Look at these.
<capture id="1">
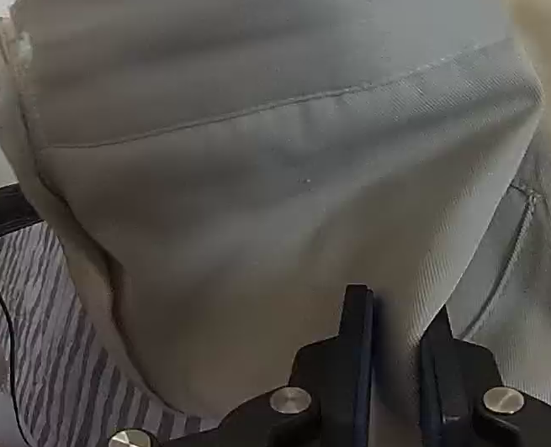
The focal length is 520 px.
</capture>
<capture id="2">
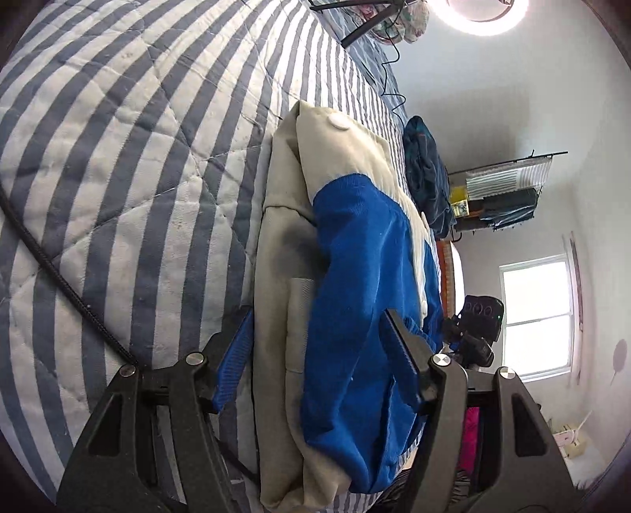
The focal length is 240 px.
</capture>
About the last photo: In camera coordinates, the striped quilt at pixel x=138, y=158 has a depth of 7.7 centimetres.
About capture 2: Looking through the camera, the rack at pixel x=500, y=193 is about 191.1 centimetres away.
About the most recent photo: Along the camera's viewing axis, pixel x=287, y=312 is 11.3 centimetres out.
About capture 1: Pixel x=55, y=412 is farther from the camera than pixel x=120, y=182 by 20.6 centimetres.
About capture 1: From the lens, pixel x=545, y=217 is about 12.1 centimetres away.
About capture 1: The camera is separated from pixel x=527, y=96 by 11.1 centimetres.
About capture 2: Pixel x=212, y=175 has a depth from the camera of 10.9 centimetres.
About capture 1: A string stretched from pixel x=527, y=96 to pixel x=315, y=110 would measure 5.2 centimetres.
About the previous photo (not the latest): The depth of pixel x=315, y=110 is 11.3 centimetres.
